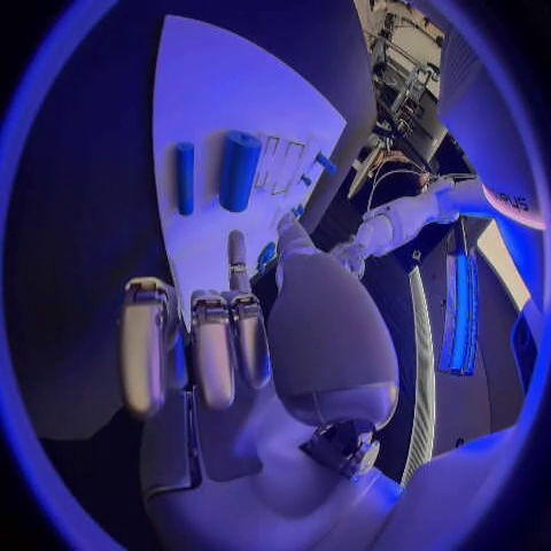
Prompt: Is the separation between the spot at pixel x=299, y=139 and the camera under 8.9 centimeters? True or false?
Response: False.

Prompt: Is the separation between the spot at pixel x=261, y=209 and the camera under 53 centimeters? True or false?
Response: True.

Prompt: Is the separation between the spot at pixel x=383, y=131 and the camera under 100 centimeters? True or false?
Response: True.

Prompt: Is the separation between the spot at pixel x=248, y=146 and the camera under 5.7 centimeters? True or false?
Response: False.

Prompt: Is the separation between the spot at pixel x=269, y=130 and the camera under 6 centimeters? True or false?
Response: False.

